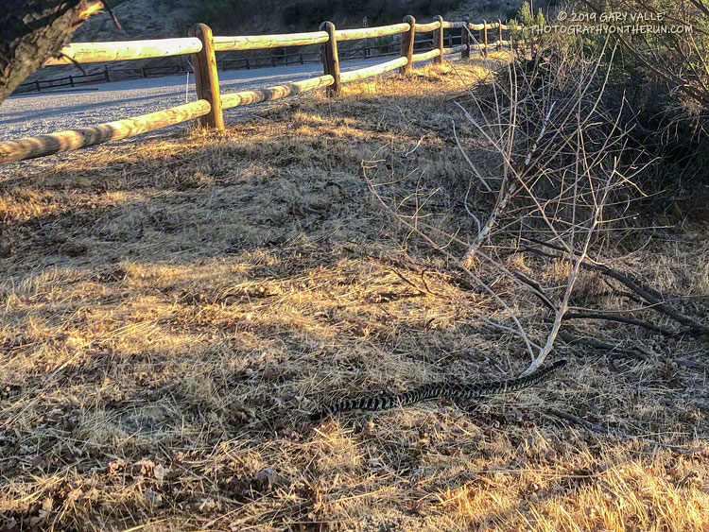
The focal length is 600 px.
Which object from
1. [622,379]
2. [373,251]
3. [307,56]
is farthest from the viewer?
[307,56]

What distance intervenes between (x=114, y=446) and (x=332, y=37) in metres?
7.95

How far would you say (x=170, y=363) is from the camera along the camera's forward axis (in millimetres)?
3602

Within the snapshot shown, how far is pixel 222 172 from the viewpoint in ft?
22.1

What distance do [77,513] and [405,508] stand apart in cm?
142

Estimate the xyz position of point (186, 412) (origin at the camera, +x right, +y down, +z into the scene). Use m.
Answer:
(-0.91, 0.79, 3.22)

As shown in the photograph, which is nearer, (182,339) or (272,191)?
(182,339)

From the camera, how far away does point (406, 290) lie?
189 inches

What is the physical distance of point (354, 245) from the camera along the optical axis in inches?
217

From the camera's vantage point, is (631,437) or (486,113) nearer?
(631,437)

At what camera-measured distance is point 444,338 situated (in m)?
4.16

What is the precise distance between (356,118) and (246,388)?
599 centimetres

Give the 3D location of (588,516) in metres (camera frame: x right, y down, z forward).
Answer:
(0.97, 1.03, 2.46)

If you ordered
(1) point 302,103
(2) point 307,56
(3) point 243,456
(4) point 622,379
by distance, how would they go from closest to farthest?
(3) point 243,456 → (4) point 622,379 → (1) point 302,103 → (2) point 307,56

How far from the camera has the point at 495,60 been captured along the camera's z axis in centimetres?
1235

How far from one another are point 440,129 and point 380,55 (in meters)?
19.7

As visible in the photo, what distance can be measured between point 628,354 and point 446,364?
1.35m

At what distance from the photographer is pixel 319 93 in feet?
31.4

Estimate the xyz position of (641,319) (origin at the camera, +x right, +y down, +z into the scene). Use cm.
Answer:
(227, 43, 472)

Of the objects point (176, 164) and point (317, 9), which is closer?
point (176, 164)

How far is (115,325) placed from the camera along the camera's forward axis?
4.03 meters

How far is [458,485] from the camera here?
110 inches

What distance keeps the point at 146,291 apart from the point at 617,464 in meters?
3.41
